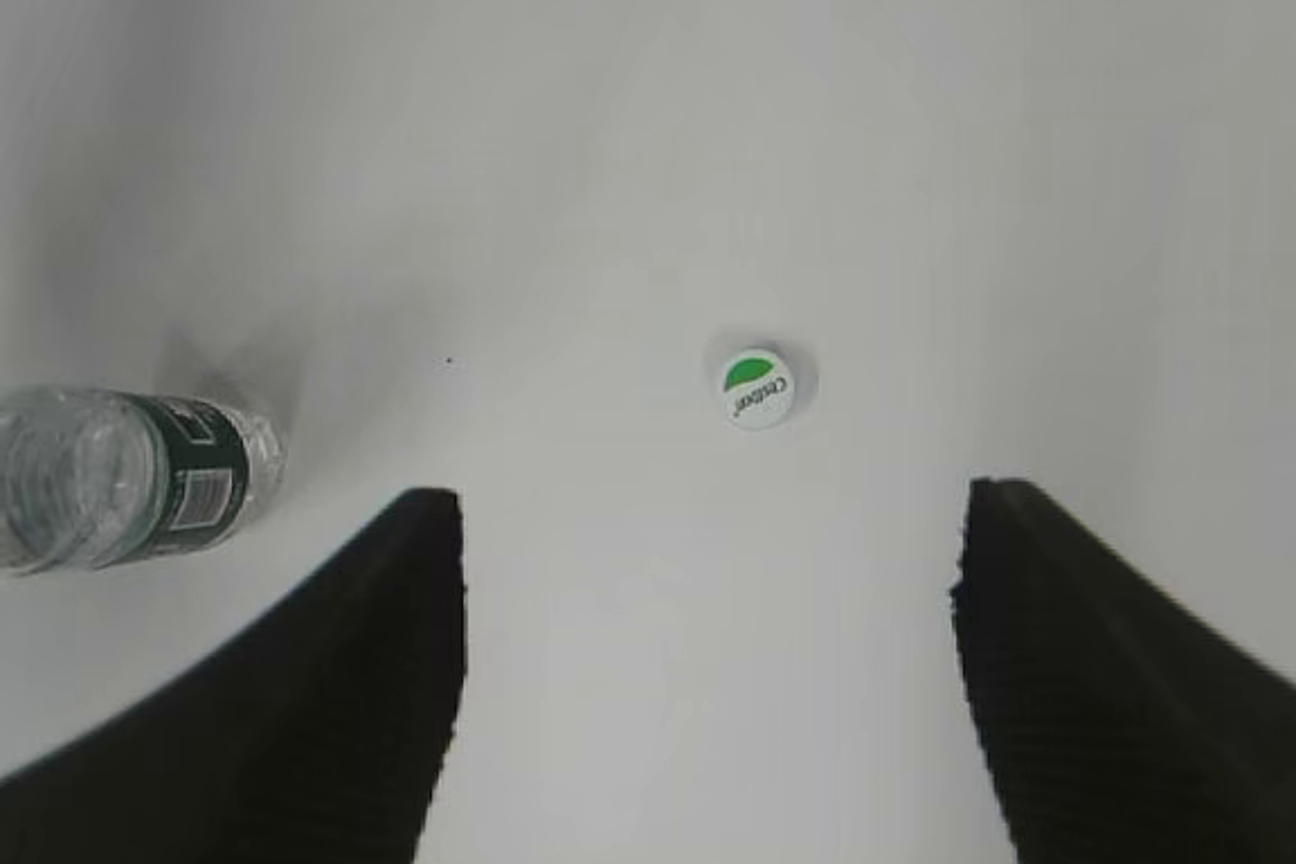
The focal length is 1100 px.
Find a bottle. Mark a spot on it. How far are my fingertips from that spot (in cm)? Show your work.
Where the fingertips would meet: at (715, 566), depth ≈ 12.1 cm
Bottle: at (113, 478), depth ≈ 34.6 cm
Ahead = object depth - fingertip depth = 34.6 - 12.1 = 22.5 cm
Right of the fingertips ≈ -18.9 cm
Down from the fingertips ≈ 1.9 cm
Total distance = √(ahead² + right² + down²) = √(22.5² + (-18.9)² + 1.9²) = 29.4 cm
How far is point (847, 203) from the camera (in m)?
0.438
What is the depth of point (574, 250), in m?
0.444
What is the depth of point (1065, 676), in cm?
9.2
